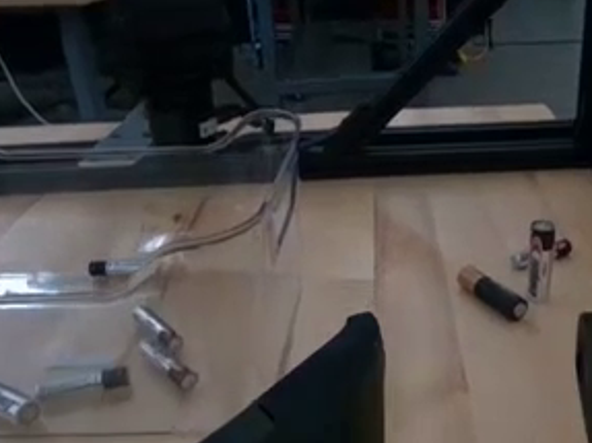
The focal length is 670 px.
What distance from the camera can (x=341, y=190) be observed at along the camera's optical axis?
55.7 centimetres

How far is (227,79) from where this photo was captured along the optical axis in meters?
0.575

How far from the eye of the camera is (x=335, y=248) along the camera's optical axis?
0.471 m

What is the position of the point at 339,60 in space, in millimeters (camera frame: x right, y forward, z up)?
(208, 3081, 736)

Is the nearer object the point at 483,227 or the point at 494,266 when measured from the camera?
the point at 494,266

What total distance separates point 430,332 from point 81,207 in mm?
327

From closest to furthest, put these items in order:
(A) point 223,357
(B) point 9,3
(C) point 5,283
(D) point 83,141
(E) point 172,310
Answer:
(A) point 223,357, (E) point 172,310, (C) point 5,283, (D) point 83,141, (B) point 9,3

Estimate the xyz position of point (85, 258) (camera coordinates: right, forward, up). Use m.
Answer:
(-0.143, 0.496, -0.026)

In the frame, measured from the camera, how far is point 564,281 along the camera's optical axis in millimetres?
401

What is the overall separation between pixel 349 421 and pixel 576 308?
339 millimetres

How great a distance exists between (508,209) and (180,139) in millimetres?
278

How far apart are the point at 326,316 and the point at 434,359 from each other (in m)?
0.075

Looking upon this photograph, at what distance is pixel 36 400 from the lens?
0.357m

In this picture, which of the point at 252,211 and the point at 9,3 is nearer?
the point at 252,211

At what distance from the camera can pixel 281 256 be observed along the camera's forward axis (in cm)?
46.9

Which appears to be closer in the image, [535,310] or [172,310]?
[535,310]

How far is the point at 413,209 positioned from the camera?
512 mm

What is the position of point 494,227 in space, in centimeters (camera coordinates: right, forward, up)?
(14.5, 47.5, -0.4)

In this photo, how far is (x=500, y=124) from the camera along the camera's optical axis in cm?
60.8

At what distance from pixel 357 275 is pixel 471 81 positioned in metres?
3.424

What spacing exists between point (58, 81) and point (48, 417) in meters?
3.095

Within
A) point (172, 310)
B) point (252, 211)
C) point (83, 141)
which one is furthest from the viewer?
point (83, 141)

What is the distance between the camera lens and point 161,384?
35.9 centimetres
